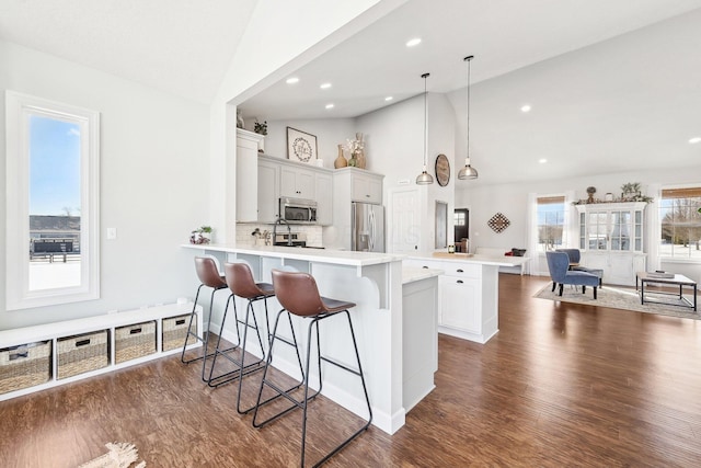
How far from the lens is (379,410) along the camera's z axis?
1.93 m

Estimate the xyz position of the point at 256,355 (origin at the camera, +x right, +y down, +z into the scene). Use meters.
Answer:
(-0.90, 1.17, 2.96)

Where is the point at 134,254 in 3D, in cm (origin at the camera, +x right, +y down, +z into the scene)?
(-220, 21, 313)

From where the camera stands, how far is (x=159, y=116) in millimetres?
3279

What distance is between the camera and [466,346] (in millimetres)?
3275

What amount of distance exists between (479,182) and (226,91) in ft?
26.0

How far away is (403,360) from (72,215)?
3.20m

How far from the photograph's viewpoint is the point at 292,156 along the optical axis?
5.27 metres

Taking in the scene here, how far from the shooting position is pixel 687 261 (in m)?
6.67

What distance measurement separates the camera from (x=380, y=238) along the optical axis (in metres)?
5.84

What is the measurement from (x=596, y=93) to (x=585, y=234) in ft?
12.2

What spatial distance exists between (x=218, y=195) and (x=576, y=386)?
385 centimetres

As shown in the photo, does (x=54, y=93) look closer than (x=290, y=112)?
Yes

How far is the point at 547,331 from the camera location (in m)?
3.84

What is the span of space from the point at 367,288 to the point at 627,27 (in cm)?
482

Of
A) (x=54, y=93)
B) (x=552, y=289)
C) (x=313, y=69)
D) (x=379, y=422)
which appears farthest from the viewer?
(x=552, y=289)

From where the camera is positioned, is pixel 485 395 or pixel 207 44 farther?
pixel 207 44

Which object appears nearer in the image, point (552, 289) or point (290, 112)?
point (290, 112)

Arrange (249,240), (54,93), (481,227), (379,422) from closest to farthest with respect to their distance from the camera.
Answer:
(379,422)
(54,93)
(249,240)
(481,227)

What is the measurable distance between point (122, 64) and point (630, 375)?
538 cm

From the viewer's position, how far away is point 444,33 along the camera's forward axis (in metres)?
3.40

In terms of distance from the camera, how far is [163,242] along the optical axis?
10.9 ft

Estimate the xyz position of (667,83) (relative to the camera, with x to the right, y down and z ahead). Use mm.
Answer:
(4959, -2347, 4828)
